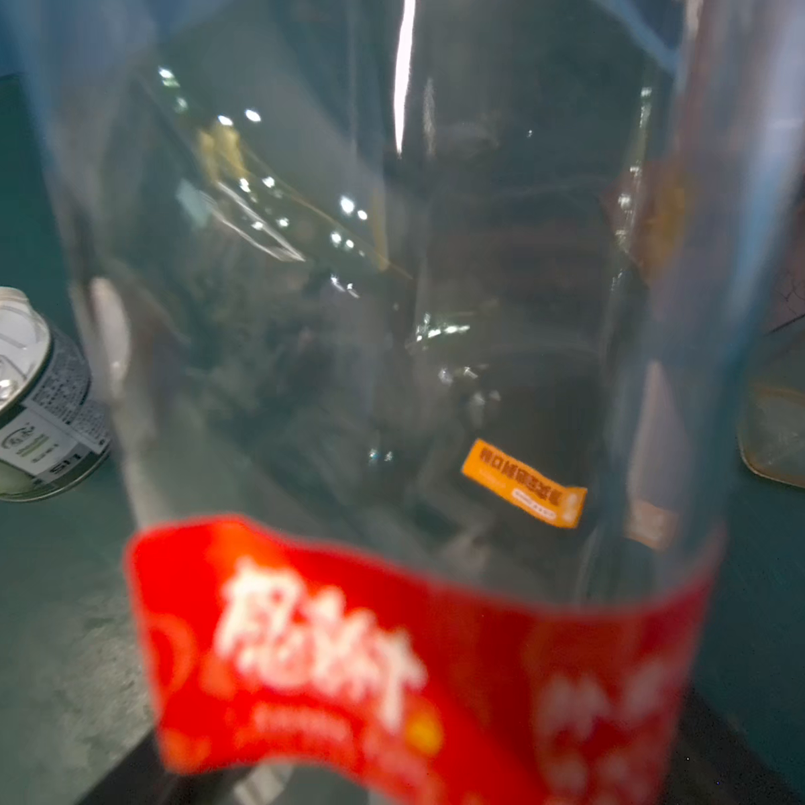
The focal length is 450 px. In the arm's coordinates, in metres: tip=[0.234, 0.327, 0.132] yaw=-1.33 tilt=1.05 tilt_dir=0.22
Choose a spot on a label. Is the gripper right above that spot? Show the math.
Label: pixel (464, 697)
Going straight down, the gripper lands at: (418, 672)
Error right in the image ~ 0.006 m
Error up in the image ~ -0.011 m
Image right, in the arm's axes = (cos(yaw), sin(yaw)) = (cos(-1.33), sin(-1.33)) = (0.238, -0.971)
Image up, in the arm's axes = (-sin(yaw), cos(yaw)) = (0.971, 0.238)
Move = error right * image right + error up * image up = 0.006 * (0.238, -0.971) + (-0.011) * (0.971, 0.238) = (-0.009, -0.008) m
Target = tip + move = (0.234, 0.327) + (-0.009, -0.008) = (0.225, 0.319) m
Distance to move = sqrt((-0.009)**2 + (-0.008)**2) = 0.012 m
Lined up (within 0.02 m)? 0.012 < 0.02, so yes
